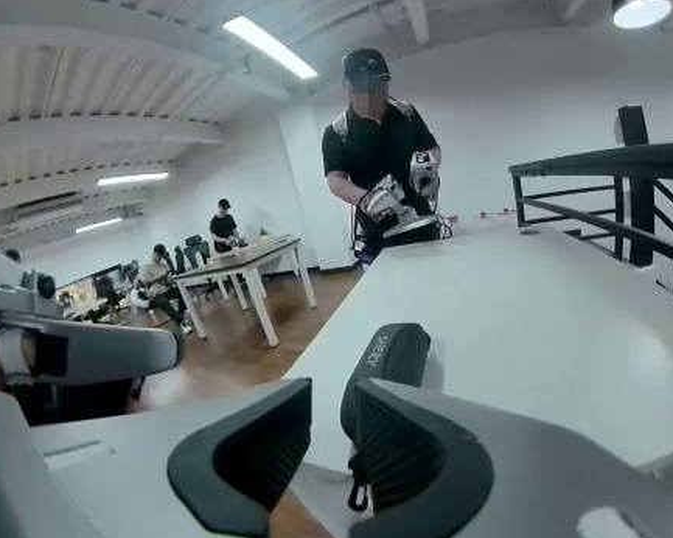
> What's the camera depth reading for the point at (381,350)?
~0.21 m
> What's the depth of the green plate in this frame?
green plate not found
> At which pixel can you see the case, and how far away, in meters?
(390,355), 0.21 m
